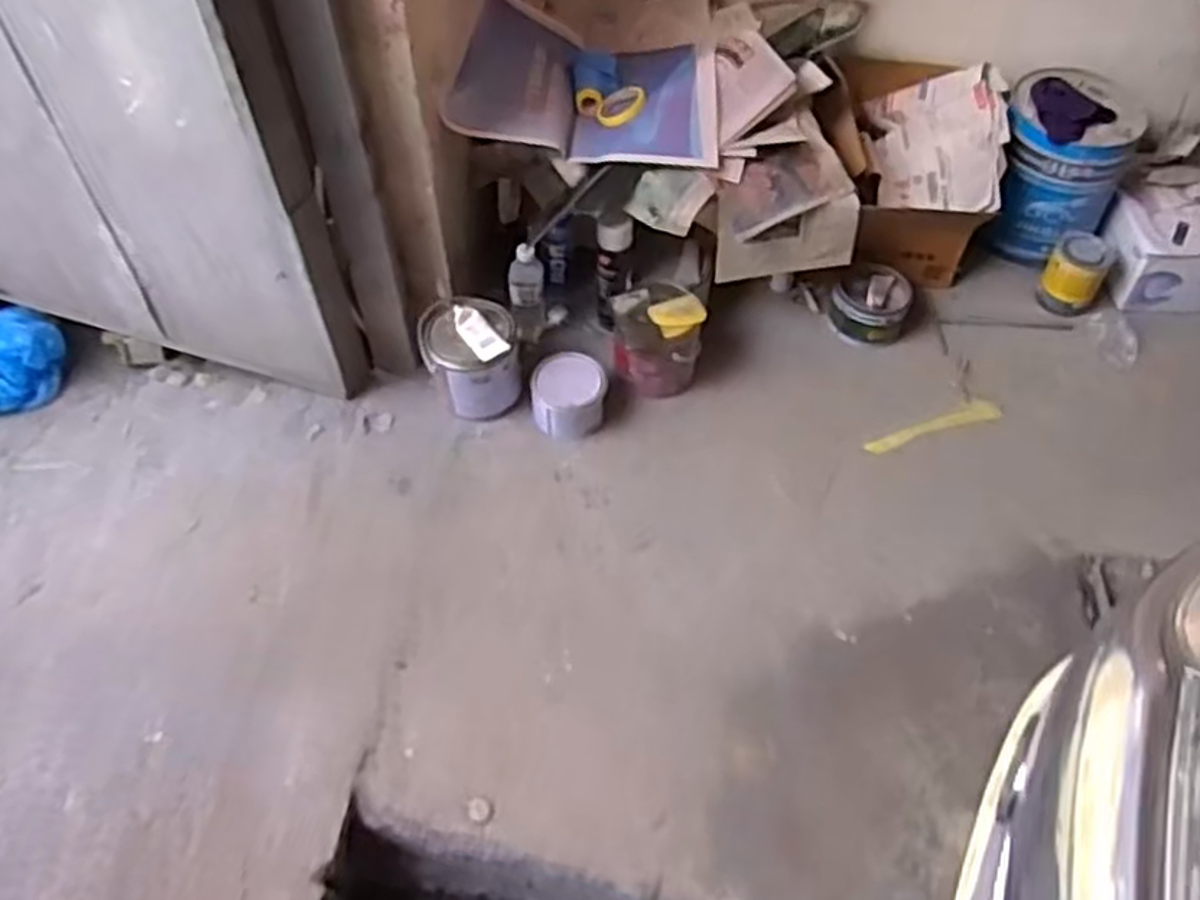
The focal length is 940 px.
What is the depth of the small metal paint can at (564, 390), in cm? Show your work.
Opposite edges: (569, 351), (569, 440)
True size ≈ 16.3 cm
Size in pixels = 440 − 351 = 89 px
Depth = focal length × true size ÷ size in pixels = 940 × 16.3 ÷ 89 = 172.2 cm
